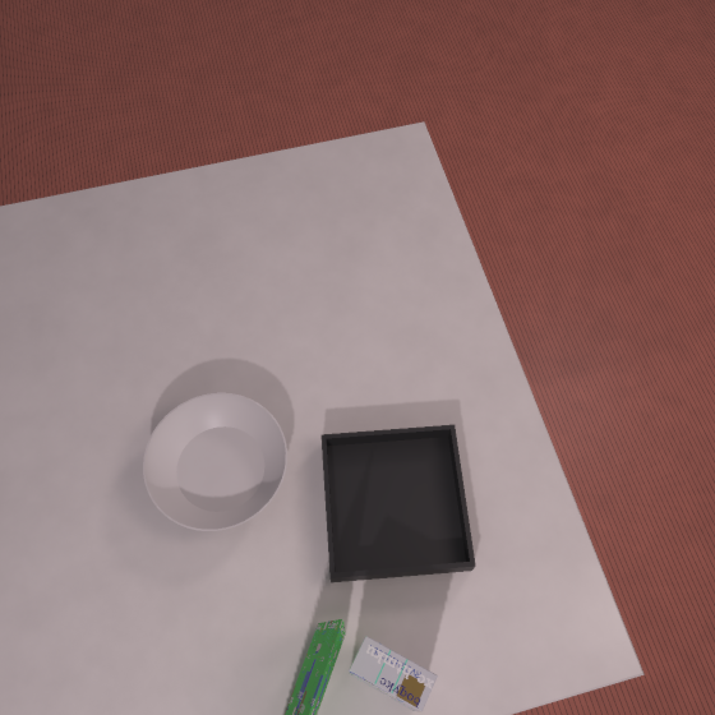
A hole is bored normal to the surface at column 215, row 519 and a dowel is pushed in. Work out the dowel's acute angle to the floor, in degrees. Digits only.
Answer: 45
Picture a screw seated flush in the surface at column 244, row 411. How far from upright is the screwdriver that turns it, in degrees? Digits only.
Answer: 50
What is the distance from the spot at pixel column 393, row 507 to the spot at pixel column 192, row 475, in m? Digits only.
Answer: 0.214
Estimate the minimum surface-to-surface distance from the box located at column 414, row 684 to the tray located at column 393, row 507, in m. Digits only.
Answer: 0.059
